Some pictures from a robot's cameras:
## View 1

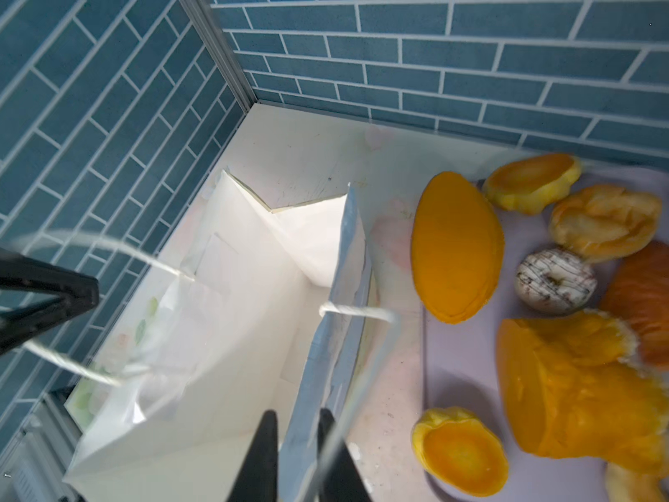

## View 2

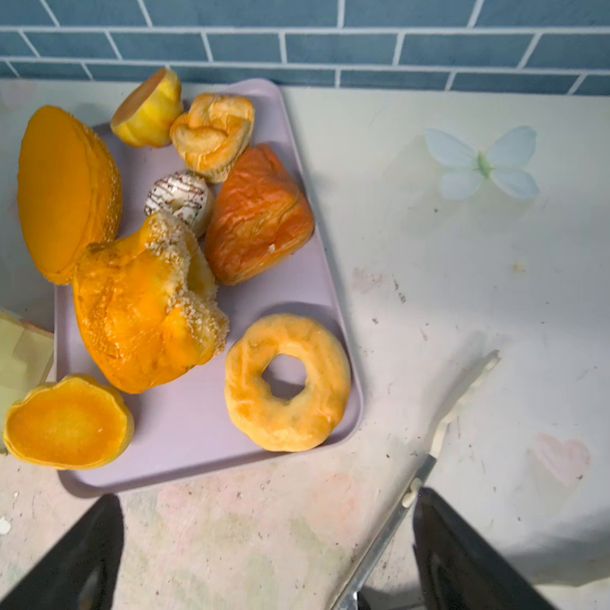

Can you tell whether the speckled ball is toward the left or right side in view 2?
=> Left
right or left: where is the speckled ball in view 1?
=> Right
